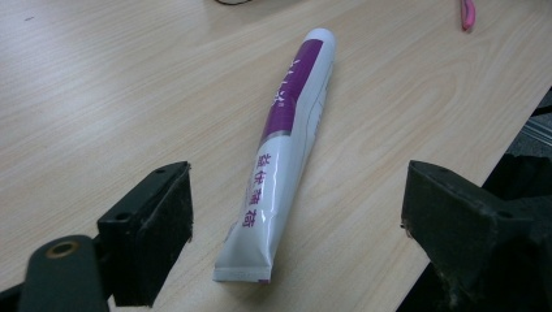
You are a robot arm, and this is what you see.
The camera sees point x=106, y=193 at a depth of 159 millimetres.
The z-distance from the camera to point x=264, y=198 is 128 millimetres.
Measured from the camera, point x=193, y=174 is 169 millimetres away.
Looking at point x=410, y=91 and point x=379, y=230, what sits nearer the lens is point x=379, y=230.
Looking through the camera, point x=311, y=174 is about 171 millimetres away.
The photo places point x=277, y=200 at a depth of 129 millimetres.
